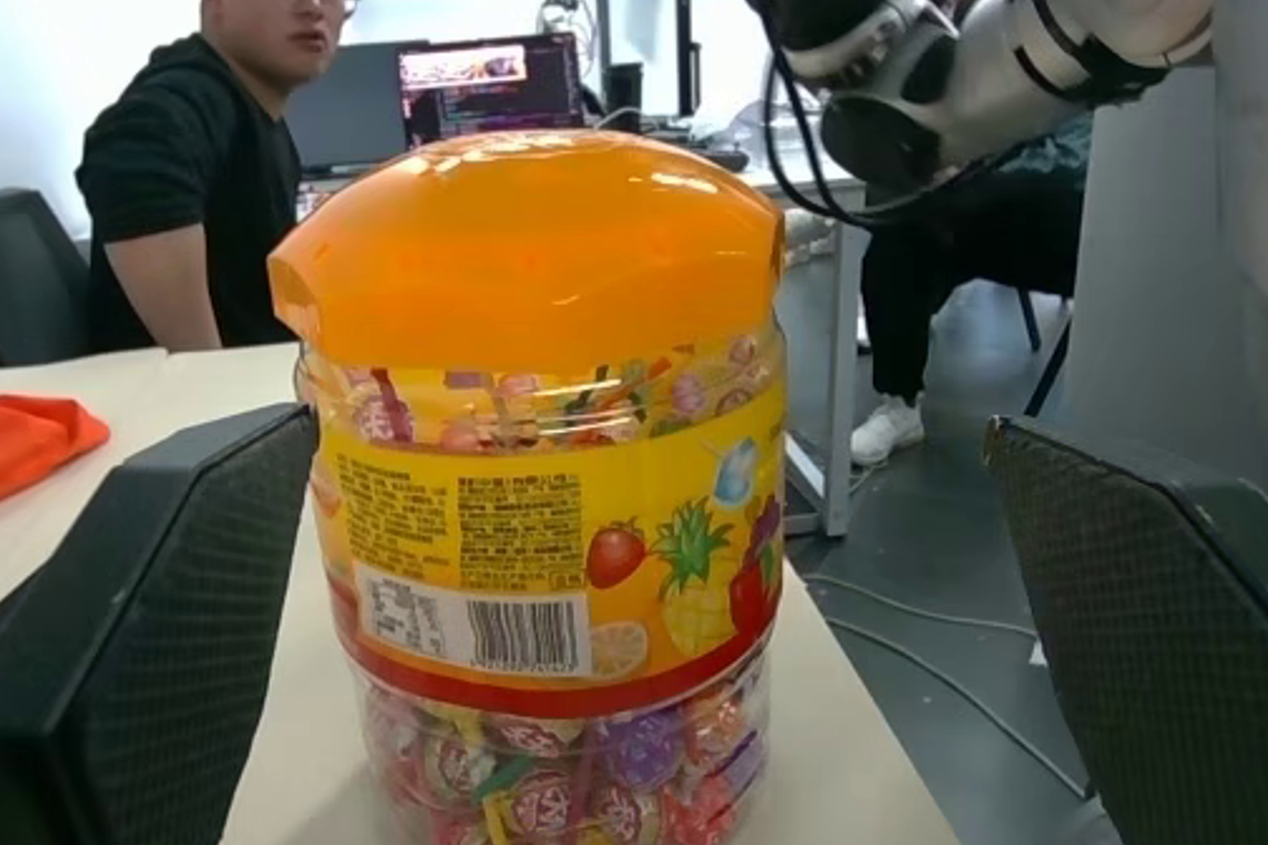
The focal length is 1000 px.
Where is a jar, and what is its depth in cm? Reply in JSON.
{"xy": [544, 368], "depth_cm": 21.6}
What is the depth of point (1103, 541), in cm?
8.1
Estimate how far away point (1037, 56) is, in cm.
41.2
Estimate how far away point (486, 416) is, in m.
0.218
